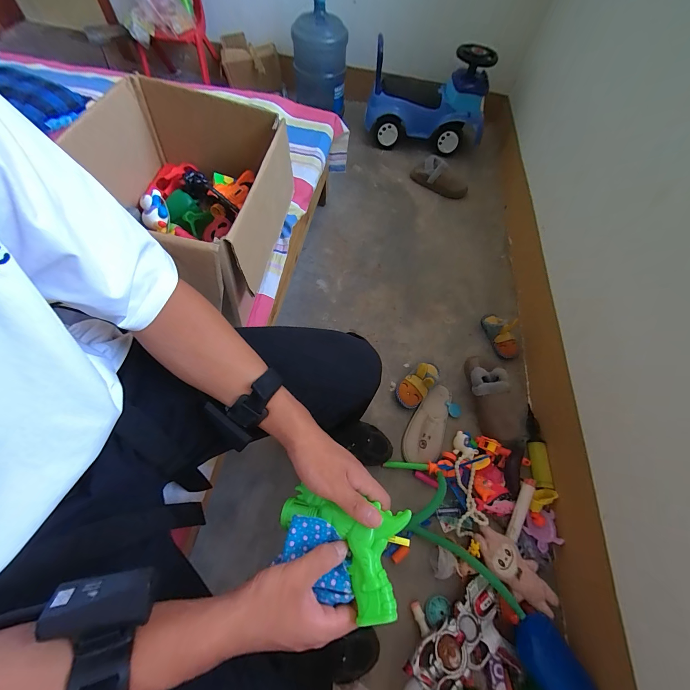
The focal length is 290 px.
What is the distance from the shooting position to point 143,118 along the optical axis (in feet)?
1.808

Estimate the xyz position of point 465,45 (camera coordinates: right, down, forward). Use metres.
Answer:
(0.433, -1.076, 1.055)

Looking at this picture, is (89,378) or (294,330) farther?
(294,330)

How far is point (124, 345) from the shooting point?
0.381 m

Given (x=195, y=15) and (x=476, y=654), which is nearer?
(x=476, y=654)

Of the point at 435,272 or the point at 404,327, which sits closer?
the point at 404,327

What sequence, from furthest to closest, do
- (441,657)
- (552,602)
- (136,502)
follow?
(552,602)
(441,657)
(136,502)

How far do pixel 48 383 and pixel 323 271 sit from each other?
934 mm

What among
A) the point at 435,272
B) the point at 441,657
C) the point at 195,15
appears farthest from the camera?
the point at 195,15

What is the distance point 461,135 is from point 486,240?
0.647 meters

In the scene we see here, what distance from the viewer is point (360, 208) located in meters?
1.303

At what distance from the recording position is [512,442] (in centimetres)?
83.6

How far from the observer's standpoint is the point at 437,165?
135.5cm

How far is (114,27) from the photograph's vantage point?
1428 mm

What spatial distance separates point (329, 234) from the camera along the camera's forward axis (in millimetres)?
1207

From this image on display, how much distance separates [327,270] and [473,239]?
624mm

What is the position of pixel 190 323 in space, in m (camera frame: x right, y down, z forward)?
(-0.164, -0.022, 0.313)

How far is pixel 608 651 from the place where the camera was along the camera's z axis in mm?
615

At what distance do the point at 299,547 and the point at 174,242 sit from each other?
380 millimetres

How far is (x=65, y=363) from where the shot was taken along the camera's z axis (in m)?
0.235

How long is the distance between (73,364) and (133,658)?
0.230 meters

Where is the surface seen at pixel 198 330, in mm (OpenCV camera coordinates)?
(-157, -15, 314)

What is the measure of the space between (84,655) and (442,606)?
70.0 cm
